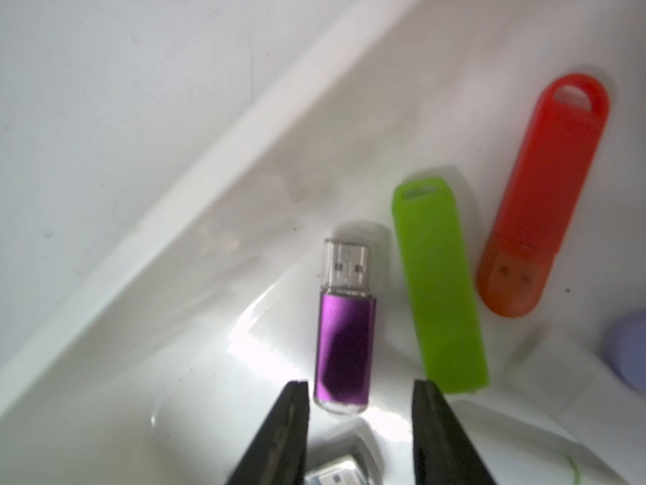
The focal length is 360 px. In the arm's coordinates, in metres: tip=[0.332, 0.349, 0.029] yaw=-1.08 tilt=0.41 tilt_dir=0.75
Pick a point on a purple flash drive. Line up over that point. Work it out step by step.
Purple flash drive: at (341, 355)
Going straight down, the gripper lands at: (357, 376)
Offset right in the image ≈ -0.005 m
Offset up in the image ≈ 0.006 m
Image right, in the arm's axes = (cos(yaw), sin(yaw)) = (cos(-1.08), sin(-1.08)) = (0.471, -0.882)
Image up, in the arm's axes = (-sin(yaw), cos(yaw)) = (0.882, 0.471)
Move = offset right × image right + offset up × image up = -0.005 × (0.471, -0.882) + 0.006 × (0.882, 0.471) = (0.003, 0.007) m
New position = tip + move = (0.332, 0.349) + (0.003, 0.007) = (0.335, 0.356) m
Distance to move = √(0.003² + 0.007²) = 0.008 m
Lined up before moving (within 0.02 m)? 0.008 < 0.02, so yes
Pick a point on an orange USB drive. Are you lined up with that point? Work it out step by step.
Orange USB drive: at (569, 118)
Going straight down, the gripper lands at: (357, 376)
Offset right in the image ≈ 0.056 m
Offset up in the image ≈ 0.071 m
Image right, in the arm's axes = (cos(yaw), sin(yaw)) = (cos(-1.08), sin(-1.08)) = (0.471, -0.882)
Image up, in the arm's axes = (-sin(yaw), cos(yaw)) = (0.882, 0.471)
Move = offset right × image right + offset up × image up = 0.056 × (0.471, -0.882) + 0.071 × (0.882, 0.471) = (0.089, -0.016) m
New position = tip + move = (0.332, 0.349) + (0.089, -0.016) = (0.421, 0.333) m
Distance to move = √(0.089² + (-0.016)²) = 0.090 m
Lined up (within 0.02 m)? 0.090 ≥ 0.02, so no
